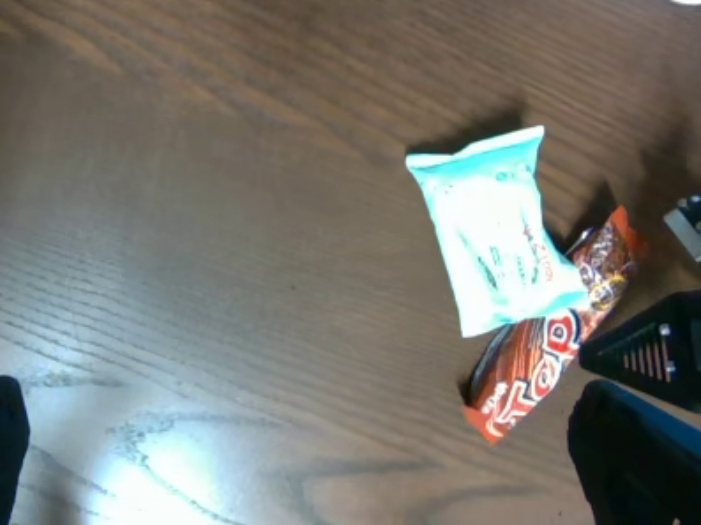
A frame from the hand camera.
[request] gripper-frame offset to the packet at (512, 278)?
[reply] 144 millimeters right, 135 millimeters down, 248 millimeters forward.
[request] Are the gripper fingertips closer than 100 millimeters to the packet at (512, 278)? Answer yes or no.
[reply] No.
